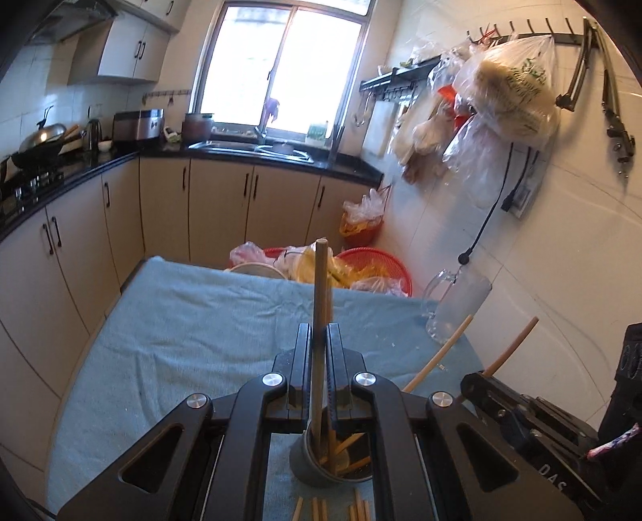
camera distance: the grey holder cup at x=317, y=471 less than the blue cloth at x=181, y=321?
yes
Which of point x=318, y=121 and point x=133, y=226 is at the greater distance from the camera?
Seen from the camera, of point x=318, y=121 and point x=133, y=226 the further one is point x=318, y=121.
Estimate the camera's range to point x=504, y=154. Measure in inches.
The photo places point x=504, y=154 at a depth of 18.3 inches.
